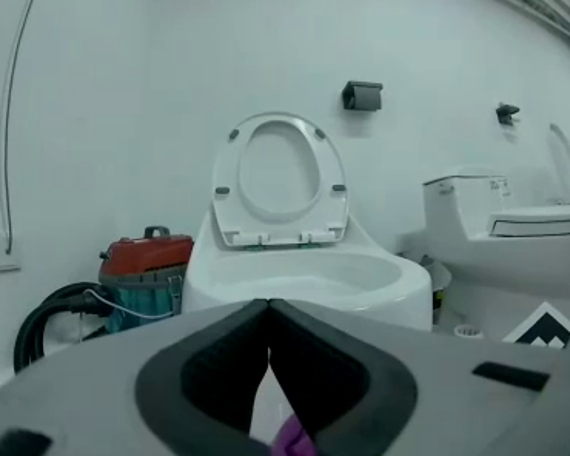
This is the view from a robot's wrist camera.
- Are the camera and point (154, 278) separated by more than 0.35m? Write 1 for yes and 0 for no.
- 1
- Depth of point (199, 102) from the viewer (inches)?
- Its depth is about 36.5in.
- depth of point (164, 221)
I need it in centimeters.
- Maybe 93.4cm.
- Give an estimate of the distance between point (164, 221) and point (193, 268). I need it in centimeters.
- Close to 68.4cm.
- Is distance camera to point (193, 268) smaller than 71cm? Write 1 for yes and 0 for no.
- 1
